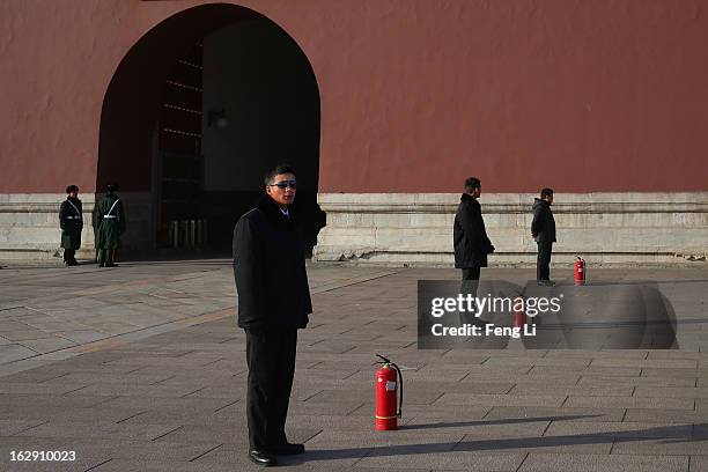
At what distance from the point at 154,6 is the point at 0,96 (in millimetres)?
3241

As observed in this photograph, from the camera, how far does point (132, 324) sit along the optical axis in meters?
12.4

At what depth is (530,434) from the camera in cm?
686

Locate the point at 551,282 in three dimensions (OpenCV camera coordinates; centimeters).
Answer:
(257, 61, 1594)

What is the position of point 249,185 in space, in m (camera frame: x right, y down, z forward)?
(-2.29, -1.10, 26.70)

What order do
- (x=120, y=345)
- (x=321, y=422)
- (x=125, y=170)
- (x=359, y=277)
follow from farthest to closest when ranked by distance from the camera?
1. (x=125, y=170)
2. (x=359, y=277)
3. (x=120, y=345)
4. (x=321, y=422)

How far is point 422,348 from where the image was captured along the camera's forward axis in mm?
10469

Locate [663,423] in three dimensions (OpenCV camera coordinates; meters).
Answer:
(1.79, 1.09, 7.06)

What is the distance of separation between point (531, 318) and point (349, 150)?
7.98m

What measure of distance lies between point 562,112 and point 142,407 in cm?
1275

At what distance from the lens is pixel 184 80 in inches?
908

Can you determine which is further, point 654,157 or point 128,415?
point 654,157

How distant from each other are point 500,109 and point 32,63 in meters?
8.16

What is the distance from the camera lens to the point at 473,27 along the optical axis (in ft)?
64.3

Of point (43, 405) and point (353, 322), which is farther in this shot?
point (353, 322)

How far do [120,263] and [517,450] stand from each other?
15285 mm

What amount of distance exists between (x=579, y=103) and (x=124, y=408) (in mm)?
12908

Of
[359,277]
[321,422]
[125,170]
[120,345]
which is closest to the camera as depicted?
[321,422]

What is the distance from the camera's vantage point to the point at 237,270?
6.49 metres

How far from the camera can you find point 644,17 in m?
19.1

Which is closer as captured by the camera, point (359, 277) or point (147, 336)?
point (147, 336)

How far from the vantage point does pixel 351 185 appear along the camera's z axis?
2006 cm

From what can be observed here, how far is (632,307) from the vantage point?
13883 millimetres
